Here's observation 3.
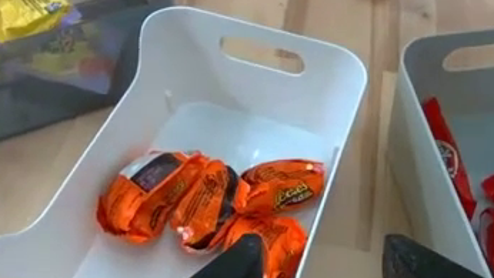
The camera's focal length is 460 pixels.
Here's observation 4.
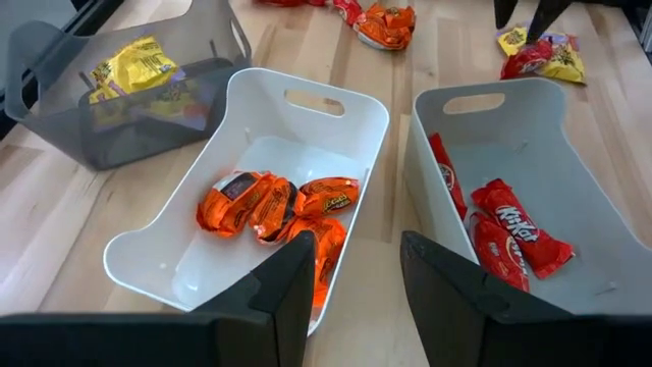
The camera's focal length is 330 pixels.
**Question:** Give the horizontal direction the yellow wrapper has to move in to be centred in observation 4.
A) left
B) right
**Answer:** B)

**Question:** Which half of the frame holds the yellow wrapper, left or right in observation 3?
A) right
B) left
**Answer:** B)

